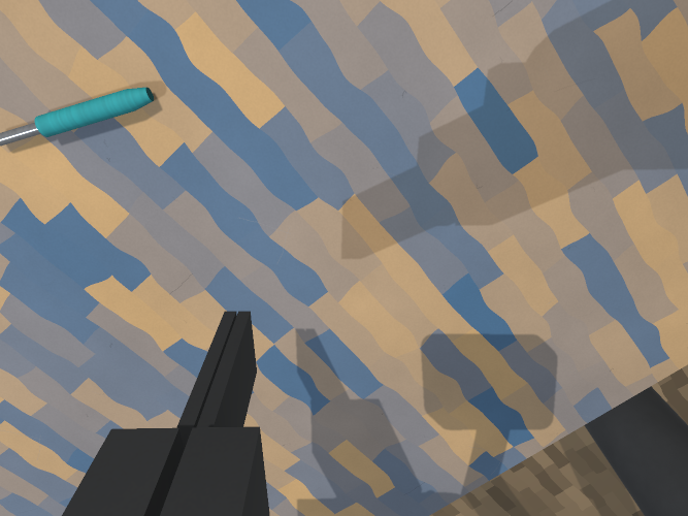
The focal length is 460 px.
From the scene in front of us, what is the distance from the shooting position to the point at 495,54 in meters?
0.157

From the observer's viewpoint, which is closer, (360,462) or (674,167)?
(674,167)

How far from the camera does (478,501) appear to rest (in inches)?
51.67

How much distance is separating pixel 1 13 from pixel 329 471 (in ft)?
0.749

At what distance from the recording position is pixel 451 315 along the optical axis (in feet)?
0.654

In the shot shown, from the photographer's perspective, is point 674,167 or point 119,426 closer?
point 674,167

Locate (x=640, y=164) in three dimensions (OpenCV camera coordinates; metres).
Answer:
(0.112, -0.035, 0.174)

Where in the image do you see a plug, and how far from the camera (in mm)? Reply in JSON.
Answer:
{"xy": [79, 115], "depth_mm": 156}

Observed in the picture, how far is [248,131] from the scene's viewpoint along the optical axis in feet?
0.545

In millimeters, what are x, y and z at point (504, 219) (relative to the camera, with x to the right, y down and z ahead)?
(63, -15, 182)

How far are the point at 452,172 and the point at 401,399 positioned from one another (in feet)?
0.357

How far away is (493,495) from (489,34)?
142.0 cm

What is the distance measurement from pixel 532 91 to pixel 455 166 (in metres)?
0.037

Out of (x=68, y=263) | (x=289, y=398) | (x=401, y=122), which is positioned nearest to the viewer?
(x=401, y=122)

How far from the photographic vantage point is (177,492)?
0.082 meters

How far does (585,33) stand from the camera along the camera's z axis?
15.5cm

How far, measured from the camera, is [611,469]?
1.273 m

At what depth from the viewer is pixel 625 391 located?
0.718ft
